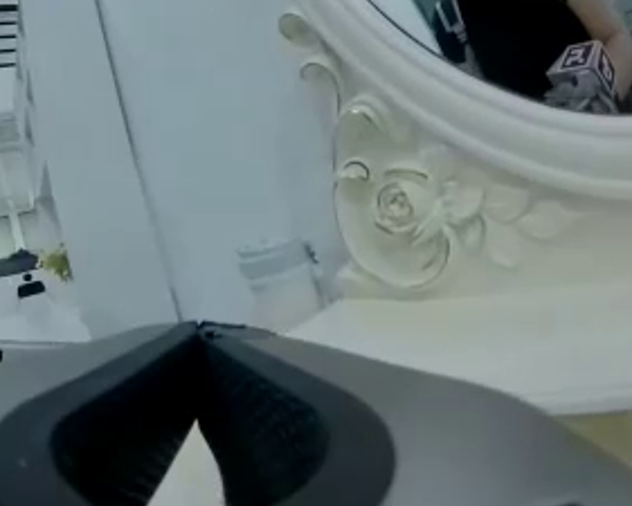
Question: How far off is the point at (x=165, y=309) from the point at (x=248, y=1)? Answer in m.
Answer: I get 0.79 m.

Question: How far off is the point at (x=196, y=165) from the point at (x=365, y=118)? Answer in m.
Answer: I get 0.44 m.

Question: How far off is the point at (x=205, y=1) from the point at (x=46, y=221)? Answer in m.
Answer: I get 1.28 m.

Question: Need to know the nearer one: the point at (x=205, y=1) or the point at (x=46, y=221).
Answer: The nearer one is the point at (x=205, y=1).

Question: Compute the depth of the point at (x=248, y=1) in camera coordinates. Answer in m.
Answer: About 0.41 m.

